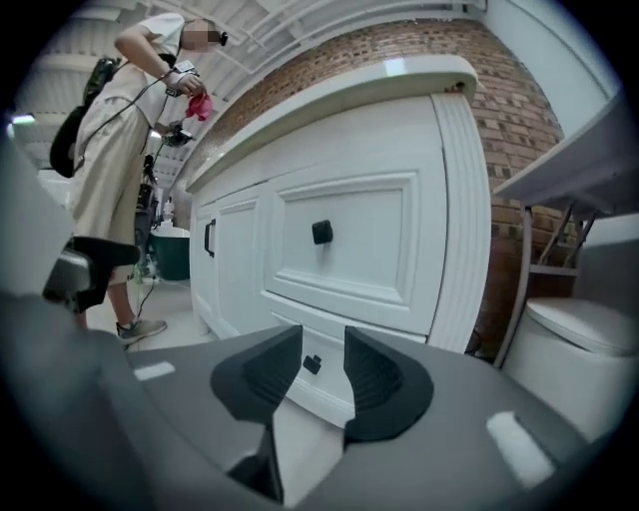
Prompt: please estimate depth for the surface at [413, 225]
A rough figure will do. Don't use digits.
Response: one hundred forty-three millimetres

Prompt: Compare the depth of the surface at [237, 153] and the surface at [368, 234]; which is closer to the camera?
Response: the surface at [368, 234]

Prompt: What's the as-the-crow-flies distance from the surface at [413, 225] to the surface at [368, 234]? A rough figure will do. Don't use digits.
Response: fifty-two millimetres

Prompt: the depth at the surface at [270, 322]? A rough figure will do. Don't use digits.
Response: two hundred eighty millimetres

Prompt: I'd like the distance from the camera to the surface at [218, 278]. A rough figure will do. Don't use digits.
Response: four hundred twenty-one millimetres

